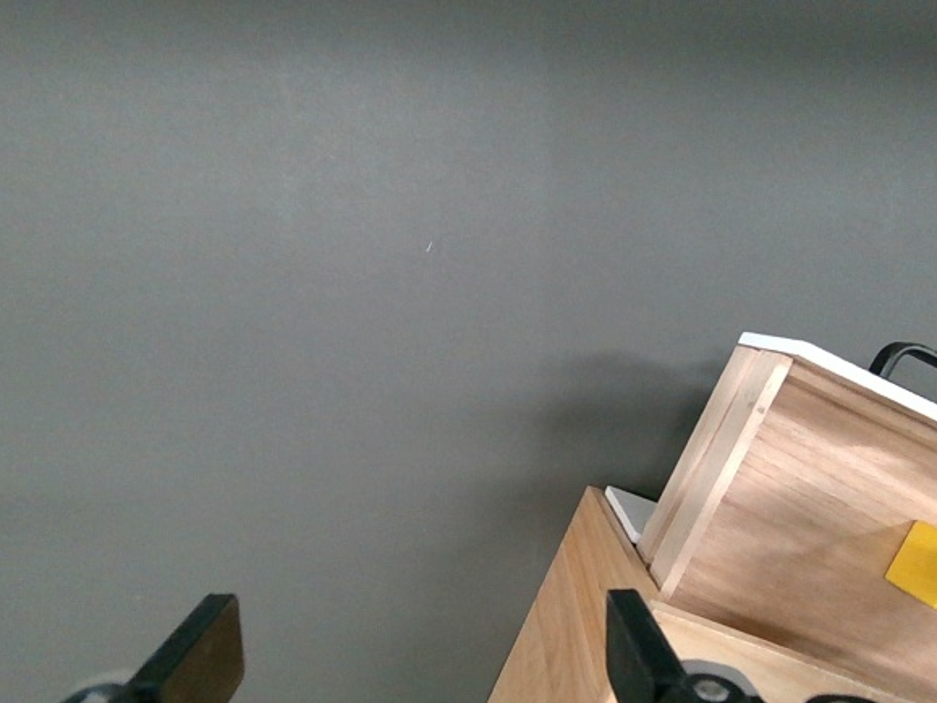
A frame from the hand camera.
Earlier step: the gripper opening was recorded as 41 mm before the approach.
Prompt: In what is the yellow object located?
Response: In the open wooden drawer

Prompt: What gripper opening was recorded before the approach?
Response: 41 mm

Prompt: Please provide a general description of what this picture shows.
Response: The picture shows an open wooden drawer with a white front and a black handle, holding a yellow object, against a plain grey background, with two dark gripper fingers at the bottom edge.

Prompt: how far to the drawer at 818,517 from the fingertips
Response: 394 mm

